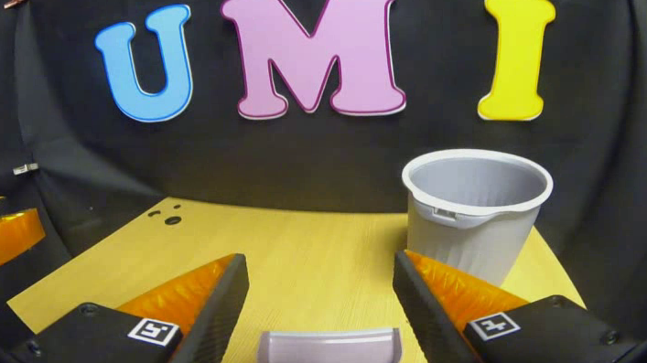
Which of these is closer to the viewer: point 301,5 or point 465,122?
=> point 301,5
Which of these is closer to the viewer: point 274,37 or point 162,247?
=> point 274,37
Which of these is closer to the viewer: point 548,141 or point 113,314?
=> point 113,314
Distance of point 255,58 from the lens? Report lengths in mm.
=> roughly 532mm
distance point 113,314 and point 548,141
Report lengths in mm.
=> roughly 758mm
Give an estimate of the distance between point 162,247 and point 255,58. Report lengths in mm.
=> roughly 574mm
